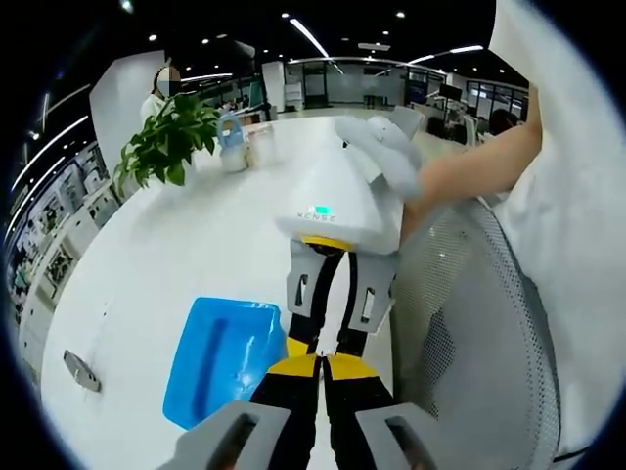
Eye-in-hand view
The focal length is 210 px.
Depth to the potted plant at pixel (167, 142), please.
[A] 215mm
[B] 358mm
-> [B] 358mm
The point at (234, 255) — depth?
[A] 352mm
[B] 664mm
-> [A] 352mm
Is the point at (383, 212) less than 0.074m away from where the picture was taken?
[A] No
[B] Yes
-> [A] No
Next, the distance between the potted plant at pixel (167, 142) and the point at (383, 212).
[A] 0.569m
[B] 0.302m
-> [A] 0.569m
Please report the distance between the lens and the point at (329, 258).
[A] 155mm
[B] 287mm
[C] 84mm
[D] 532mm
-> [A] 155mm
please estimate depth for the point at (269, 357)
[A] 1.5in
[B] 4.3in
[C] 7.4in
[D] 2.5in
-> [C] 7.4in
